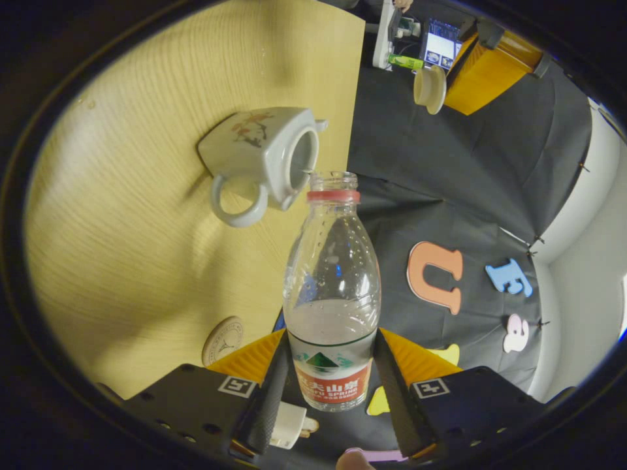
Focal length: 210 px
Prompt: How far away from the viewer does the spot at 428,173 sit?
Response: ~93.8 centimeters

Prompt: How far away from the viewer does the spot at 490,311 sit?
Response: ~63.3 centimeters

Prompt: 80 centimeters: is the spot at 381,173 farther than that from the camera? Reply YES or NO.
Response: YES

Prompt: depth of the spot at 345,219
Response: ~10.7 centimeters

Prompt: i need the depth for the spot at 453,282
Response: ~72.0 centimeters

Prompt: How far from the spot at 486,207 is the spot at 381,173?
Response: ~70.0 centimeters

